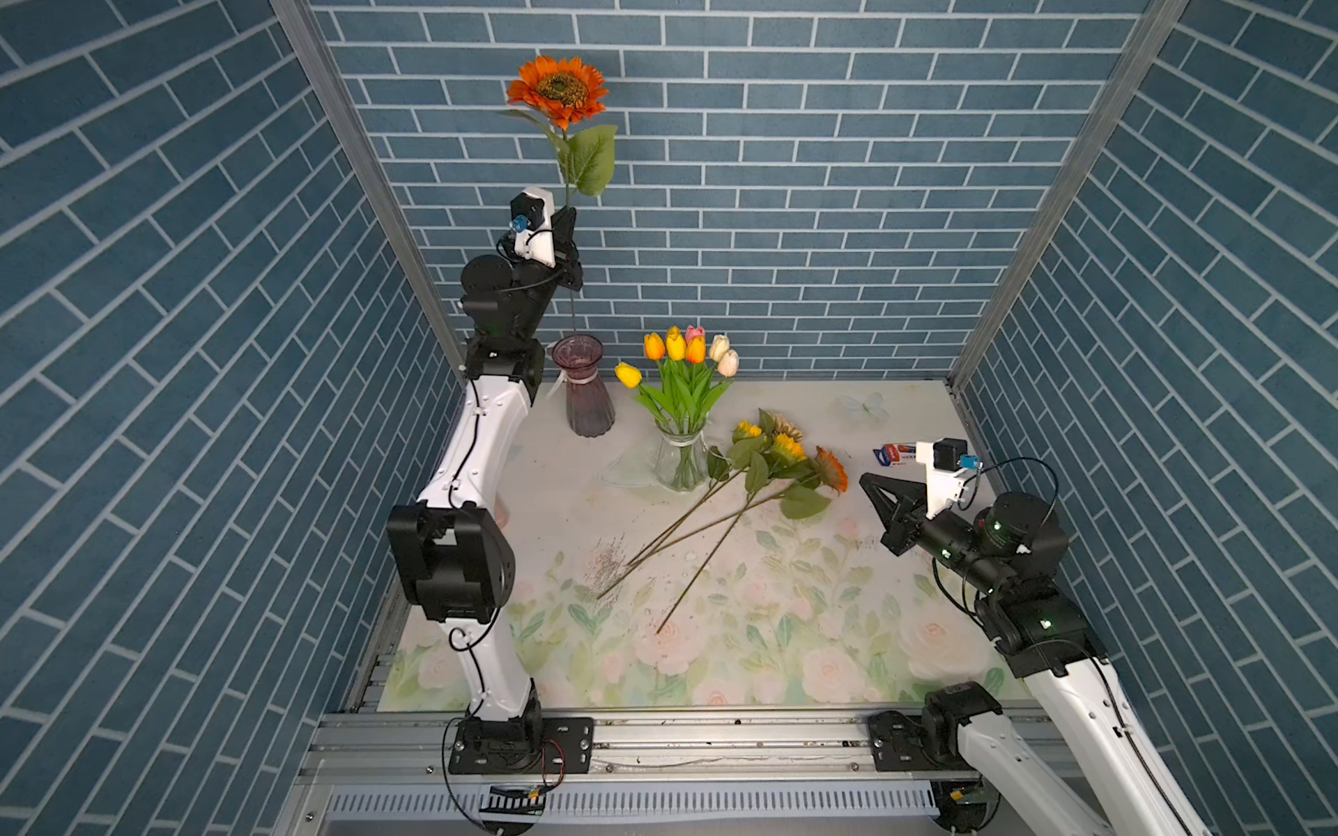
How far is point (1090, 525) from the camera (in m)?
0.859
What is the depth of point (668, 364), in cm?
90.2
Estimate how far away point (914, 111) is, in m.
0.818
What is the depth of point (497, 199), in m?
0.925
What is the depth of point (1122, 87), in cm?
77.3
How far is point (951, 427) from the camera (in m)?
1.183
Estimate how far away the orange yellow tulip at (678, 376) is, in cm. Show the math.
Opposite edges: (674, 326), (682, 425)
Physical span ≈ 18.2 cm
Apparent span = √((682 − 674)² + (425 − 326)²) = 99 px
Focal length ≈ 510 px
Depth = focal length × physical span / apparent span = 510 × 18.2 / 99 = 93.8 cm
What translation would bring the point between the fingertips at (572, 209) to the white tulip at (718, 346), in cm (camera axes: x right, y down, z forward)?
21.1, 16.8, 15.2
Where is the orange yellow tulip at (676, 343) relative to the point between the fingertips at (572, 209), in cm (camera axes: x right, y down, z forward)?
14.0, 16.3, 14.4
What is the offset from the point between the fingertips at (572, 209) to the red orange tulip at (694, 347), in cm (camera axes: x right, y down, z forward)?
17.0, 17.4, 12.9
